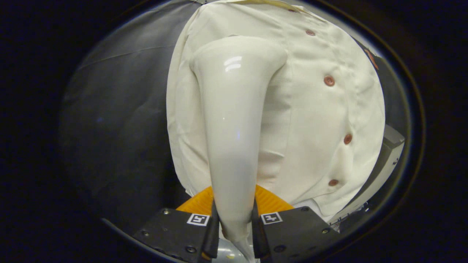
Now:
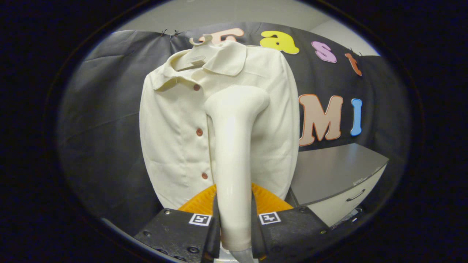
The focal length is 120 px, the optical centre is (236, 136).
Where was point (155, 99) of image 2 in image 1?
[229, 6]
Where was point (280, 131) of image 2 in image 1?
moved
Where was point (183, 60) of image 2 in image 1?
out of view
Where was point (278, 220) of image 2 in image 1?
on the gripper
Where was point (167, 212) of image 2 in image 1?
on the gripper
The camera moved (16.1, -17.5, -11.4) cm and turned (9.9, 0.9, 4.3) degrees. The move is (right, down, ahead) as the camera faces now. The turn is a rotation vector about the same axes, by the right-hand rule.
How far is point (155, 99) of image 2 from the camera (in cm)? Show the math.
In image 1: (229, 6)
Lens distortion: too large to triangulate
Estimated depth: about 23.2 cm
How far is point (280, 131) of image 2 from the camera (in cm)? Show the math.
In image 1: it moved, so can't triangulate
Estimated depth: about 20.2 cm
